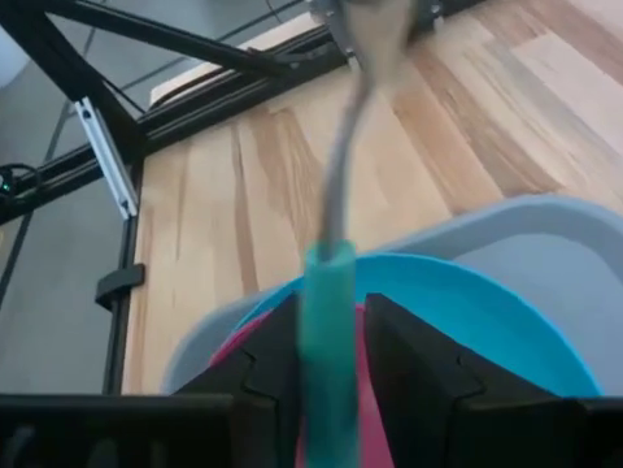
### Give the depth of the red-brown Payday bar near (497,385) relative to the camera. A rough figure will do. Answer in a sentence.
I'd need a view that shows the red-brown Payday bar, and this one doesn't.

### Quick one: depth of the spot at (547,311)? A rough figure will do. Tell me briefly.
Estimated at 11 inches.

